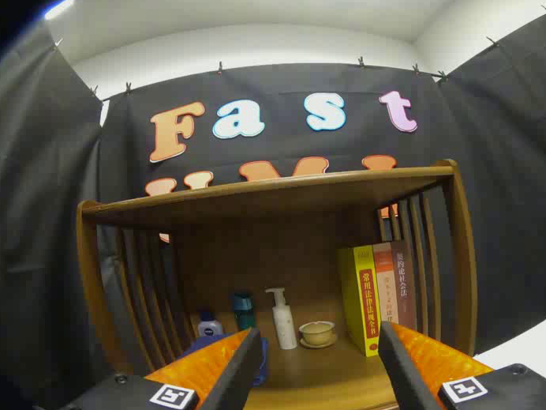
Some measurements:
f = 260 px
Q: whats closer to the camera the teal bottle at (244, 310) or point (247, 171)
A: The teal bottle at (244, 310), I think.
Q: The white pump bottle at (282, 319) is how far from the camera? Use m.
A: The camera is 0.567 m from the white pump bottle at (282, 319).
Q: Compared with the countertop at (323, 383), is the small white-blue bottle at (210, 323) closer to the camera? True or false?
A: false
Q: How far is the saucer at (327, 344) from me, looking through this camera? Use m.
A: I'd estimate 0.518 m.
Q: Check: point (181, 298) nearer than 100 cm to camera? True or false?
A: true
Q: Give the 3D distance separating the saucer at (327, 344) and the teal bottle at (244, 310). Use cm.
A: About 22.2 cm apart.
